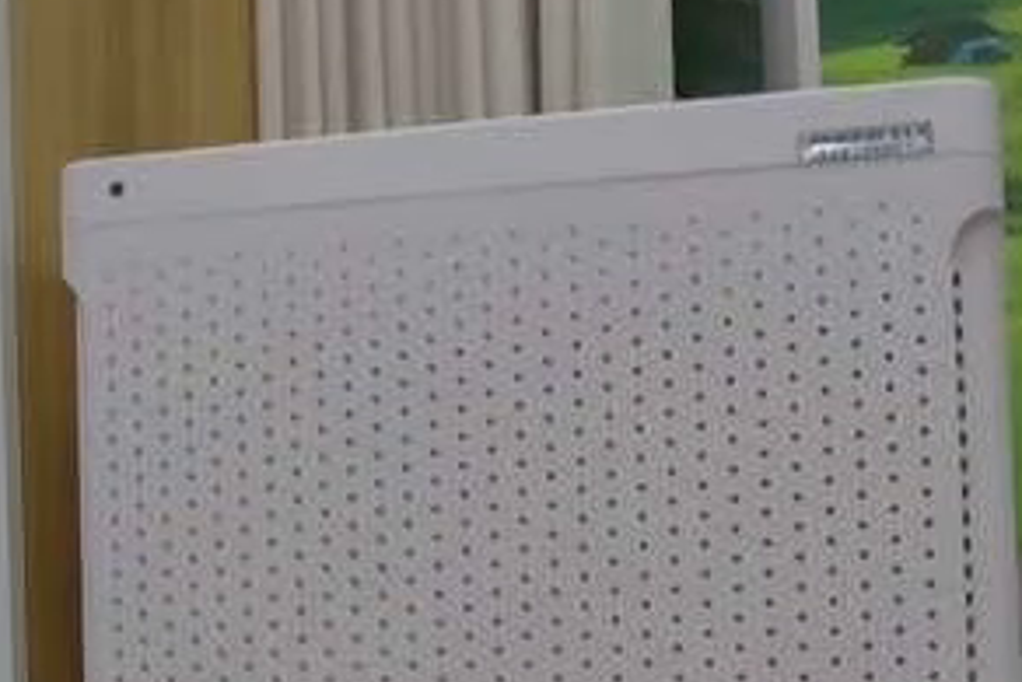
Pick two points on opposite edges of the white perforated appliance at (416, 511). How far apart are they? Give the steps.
Actual span ≈ 53.3 cm
Endpoints: (86, 526), (1009, 486)
Apparent span = √((1009 − 86)² + (526 − 486)²) = 924 px
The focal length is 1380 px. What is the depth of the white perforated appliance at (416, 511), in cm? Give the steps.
Distance = focal length × actual span ÷ apparent span = 1380 × 53.3 ÷ 924 = 79.6 cm
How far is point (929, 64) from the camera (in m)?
1.19
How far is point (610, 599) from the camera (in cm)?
74.9
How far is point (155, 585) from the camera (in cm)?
80.8
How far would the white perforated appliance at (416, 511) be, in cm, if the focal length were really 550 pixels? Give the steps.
Distance = focal length × actual span ÷ apparent span = 550 × 53.3 ÷ 924 = 31.7 cm
